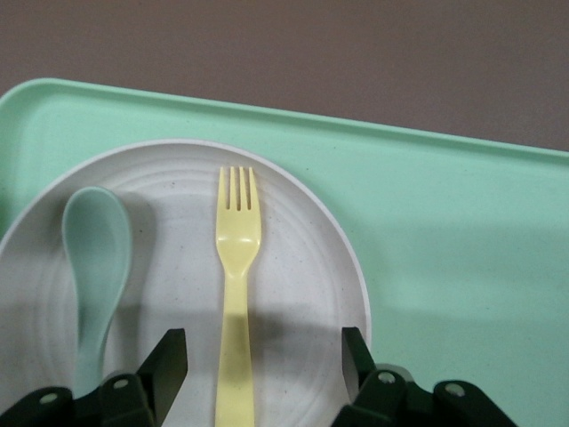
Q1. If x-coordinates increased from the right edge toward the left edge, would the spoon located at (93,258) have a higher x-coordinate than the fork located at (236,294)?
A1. Yes.

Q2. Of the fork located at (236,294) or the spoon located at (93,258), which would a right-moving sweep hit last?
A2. The fork.

